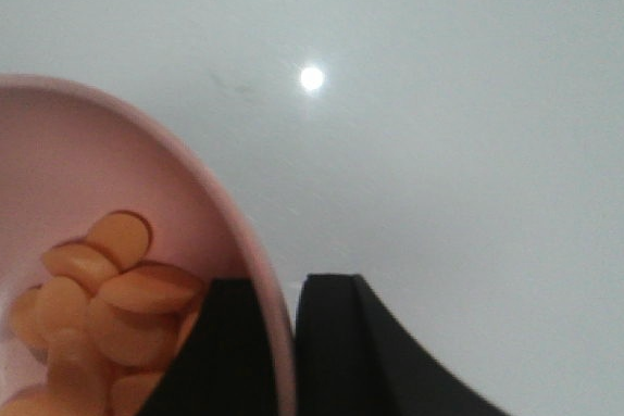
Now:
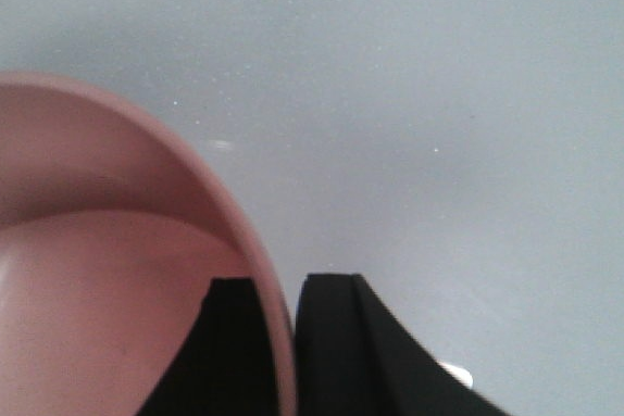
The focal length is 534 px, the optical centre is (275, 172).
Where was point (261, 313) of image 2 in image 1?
on the gripper
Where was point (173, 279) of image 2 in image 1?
out of view
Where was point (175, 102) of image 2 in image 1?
hidden
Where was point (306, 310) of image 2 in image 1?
on the gripper
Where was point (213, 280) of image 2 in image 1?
on the gripper
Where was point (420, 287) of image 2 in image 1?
out of view
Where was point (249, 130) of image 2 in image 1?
hidden
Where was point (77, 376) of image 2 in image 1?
out of view
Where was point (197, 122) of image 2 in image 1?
hidden
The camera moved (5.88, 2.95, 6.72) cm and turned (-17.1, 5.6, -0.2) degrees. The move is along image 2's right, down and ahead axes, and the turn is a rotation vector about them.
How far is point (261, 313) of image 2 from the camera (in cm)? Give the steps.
Match in image 1: it moves with the camera, so can't triangulate
Estimated depth ≈ 9.9 cm
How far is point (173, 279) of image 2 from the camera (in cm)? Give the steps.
Match in image 1: out of view, so can't triangulate
Estimated depth ≈ 15.1 cm
